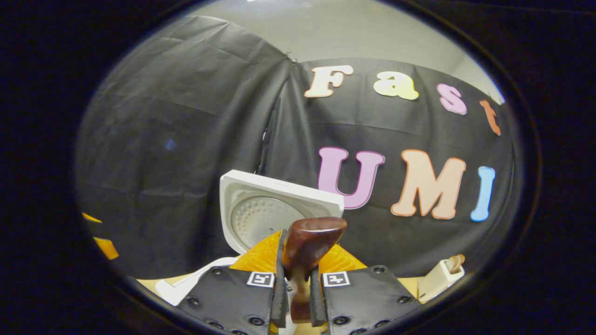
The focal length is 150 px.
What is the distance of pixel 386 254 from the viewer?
0.49 m

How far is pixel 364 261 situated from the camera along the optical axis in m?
0.53

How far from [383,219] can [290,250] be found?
0.62 meters

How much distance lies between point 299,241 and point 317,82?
0.97 meters

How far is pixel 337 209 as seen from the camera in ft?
0.65

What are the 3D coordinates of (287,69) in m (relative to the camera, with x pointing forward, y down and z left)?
(0.847, -0.839, 0.082)

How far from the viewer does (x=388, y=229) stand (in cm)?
51.4

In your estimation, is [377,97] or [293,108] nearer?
[377,97]

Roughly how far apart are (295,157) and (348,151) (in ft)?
0.87

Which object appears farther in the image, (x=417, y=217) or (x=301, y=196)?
(x=417, y=217)

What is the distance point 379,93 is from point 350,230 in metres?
0.78

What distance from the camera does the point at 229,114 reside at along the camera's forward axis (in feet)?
2.28

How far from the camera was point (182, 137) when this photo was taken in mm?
541

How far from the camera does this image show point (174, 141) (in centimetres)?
50.2

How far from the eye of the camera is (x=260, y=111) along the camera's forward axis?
74.0 centimetres

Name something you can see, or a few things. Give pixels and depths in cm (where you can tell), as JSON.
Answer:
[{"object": "lid", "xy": [260, 214]}, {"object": "cream chopstick holder", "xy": [437, 279]}, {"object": "spoon handle", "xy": [309, 237], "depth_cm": 6.7}]

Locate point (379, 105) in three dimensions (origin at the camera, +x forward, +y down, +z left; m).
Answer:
(0.592, -0.369, -0.402)

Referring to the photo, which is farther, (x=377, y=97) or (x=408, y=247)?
(x=377, y=97)
